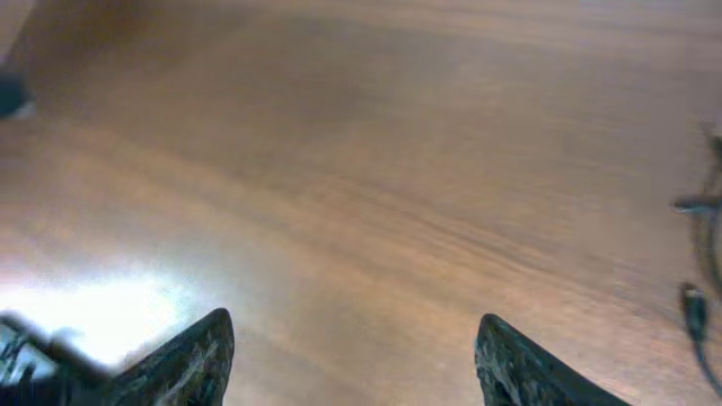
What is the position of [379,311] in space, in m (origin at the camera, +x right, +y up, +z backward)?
(0.024, -0.124, -0.412)

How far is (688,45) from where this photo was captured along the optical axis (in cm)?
40.1

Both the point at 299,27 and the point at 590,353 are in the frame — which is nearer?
the point at 590,353

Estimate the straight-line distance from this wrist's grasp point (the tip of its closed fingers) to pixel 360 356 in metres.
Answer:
0.339

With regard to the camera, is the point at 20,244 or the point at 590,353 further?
the point at 20,244

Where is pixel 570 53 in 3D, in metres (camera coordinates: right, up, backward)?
(0.254, 0.177, -0.434)

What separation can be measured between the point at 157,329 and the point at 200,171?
22.3 centimetres

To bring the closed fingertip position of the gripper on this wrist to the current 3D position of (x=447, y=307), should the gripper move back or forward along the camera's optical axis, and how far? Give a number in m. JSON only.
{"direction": "forward", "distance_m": 0.299}

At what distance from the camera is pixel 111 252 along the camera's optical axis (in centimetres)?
54.0

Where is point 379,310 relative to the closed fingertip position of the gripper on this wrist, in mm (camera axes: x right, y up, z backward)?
(24, -88, -318)

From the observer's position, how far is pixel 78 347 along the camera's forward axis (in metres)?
0.509

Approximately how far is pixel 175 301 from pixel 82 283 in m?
0.172

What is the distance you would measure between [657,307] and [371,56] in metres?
0.435

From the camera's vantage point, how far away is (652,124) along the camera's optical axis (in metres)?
0.389

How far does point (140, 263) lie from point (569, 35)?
642 millimetres

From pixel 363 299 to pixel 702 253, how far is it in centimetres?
33.6

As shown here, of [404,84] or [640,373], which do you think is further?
[404,84]

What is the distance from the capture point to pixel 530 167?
411 mm

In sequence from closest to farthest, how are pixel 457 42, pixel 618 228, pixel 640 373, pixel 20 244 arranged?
pixel 640 373, pixel 618 228, pixel 457 42, pixel 20 244

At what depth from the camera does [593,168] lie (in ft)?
1.288

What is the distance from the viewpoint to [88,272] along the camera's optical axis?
0.541m

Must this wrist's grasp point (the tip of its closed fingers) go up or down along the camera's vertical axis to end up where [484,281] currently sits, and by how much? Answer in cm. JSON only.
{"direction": "down", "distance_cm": 5.1}

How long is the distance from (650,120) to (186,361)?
19.20 inches

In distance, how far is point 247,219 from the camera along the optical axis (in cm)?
49.2

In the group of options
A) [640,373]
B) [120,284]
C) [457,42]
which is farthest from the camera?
[120,284]

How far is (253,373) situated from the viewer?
432 millimetres

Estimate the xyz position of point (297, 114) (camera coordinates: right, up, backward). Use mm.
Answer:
(-86, 123, -517)
